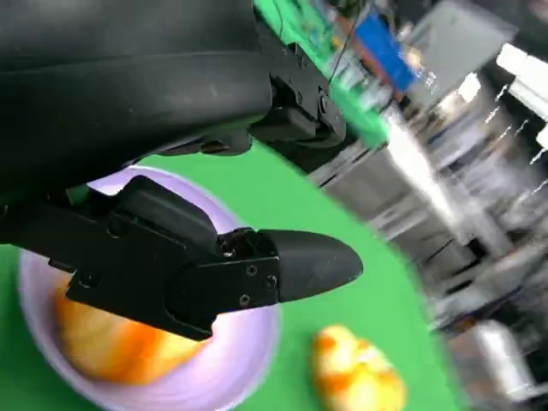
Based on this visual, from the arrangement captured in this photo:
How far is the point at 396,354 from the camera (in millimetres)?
454

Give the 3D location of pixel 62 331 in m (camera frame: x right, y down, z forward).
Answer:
(-0.119, 0.070, 0.184)

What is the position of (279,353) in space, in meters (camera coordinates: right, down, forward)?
(0.001, 0.134, 0.306)

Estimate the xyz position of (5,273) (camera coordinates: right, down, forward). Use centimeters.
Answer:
(-15.6, 3.8, 19.1)

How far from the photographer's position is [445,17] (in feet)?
4.505

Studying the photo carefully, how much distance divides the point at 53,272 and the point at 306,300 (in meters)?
0.255

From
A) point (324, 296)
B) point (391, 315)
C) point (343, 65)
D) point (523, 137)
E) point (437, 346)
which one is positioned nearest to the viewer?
point (324, 296)

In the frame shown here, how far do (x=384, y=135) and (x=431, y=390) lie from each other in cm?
72.5

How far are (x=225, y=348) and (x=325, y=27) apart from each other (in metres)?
1.309

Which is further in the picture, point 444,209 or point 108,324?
point 444,209

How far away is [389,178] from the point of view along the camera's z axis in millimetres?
1270

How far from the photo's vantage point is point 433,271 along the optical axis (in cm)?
339.6

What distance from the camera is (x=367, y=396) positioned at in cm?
29.1

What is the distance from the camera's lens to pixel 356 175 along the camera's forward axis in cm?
126.1

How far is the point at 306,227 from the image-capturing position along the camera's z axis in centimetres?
48.8

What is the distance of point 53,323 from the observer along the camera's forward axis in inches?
7.33

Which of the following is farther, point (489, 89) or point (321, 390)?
point (489, 89)

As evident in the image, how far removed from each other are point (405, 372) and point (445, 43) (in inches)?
51.55

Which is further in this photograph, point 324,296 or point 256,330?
point 324,296

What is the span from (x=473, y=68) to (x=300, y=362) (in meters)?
1.224

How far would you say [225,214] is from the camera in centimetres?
32.7

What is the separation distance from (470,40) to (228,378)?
141.5 centimetres

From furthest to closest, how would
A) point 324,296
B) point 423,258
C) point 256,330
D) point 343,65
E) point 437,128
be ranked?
point 437,128 → point 423,258 → point 343,65 → point 324,296 → point 256,330
